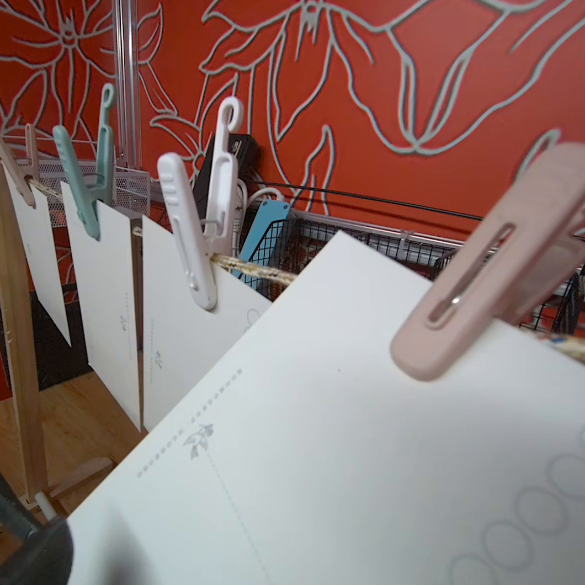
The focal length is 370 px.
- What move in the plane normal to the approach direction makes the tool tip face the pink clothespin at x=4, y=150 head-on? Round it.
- left 19 centimeters; up 7 centimeters
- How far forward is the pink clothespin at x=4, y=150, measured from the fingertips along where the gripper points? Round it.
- 25 centimeters
